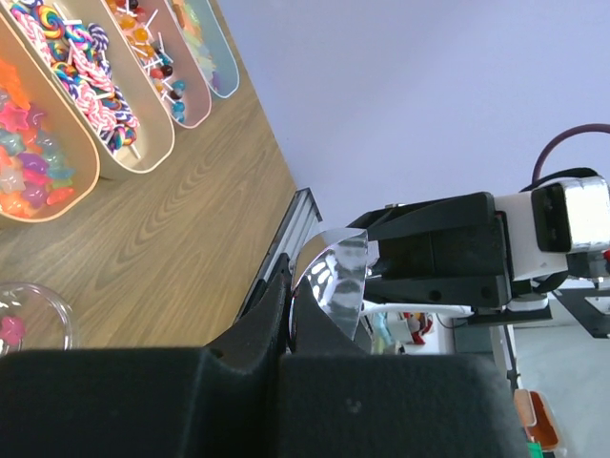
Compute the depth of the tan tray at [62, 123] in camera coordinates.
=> 30 centimeters
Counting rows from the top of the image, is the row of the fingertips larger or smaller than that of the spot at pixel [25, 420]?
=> smaller
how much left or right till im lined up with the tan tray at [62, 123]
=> 20 centimeters left
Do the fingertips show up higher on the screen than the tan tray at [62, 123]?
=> no
